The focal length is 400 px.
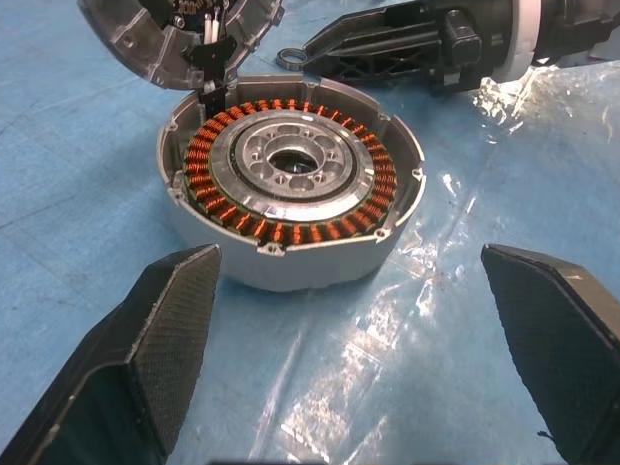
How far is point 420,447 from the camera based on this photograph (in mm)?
109

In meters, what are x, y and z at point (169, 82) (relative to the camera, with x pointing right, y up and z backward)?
(-0.045, 0.048, -0.126)

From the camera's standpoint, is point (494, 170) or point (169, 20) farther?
point (494, 170)

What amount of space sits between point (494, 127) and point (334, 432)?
177 millimetres

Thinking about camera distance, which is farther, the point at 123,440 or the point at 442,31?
the point at 442,31

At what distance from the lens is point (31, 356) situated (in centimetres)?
11.3

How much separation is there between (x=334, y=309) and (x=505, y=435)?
2.45 inches

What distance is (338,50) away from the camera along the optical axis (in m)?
0.208

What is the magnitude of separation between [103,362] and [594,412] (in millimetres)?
79

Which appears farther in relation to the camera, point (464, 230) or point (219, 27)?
point (464, 230)

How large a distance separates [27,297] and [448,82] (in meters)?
0.207

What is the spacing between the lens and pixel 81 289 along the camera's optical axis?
0.128 metres

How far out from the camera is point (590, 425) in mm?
65

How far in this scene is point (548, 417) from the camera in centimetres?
7.6

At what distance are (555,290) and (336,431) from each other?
2.76 inches

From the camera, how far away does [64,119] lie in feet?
0.588

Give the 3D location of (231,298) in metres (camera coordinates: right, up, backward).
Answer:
(-0.026, -0.022, -0.132)

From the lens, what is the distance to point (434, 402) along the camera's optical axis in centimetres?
11.7

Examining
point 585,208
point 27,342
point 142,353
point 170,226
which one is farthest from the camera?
point 585,208

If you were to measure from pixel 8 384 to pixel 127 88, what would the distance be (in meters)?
0.146

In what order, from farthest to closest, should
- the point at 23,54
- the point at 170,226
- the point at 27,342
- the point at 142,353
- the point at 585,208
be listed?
the point at 23,54 > the point at 585,208 > the point at 170,226 > the point at 27,342 > the point at 142,353

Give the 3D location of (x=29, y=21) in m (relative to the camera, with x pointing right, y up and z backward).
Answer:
(-0.164, 0.124, -0.228)

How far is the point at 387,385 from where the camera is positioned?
119mm
